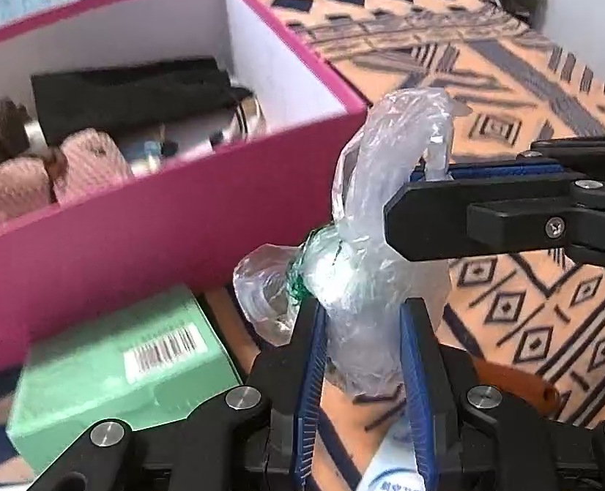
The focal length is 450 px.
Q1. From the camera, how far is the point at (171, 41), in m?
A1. 0.373 meters

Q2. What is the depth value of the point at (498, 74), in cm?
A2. 45.2 centimeters

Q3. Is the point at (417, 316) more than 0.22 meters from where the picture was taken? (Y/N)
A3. N

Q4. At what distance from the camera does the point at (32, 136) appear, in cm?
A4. 27.8 centimeters

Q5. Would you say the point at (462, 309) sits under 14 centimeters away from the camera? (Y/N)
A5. N

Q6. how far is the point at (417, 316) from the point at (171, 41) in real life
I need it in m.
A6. 0.366 meters

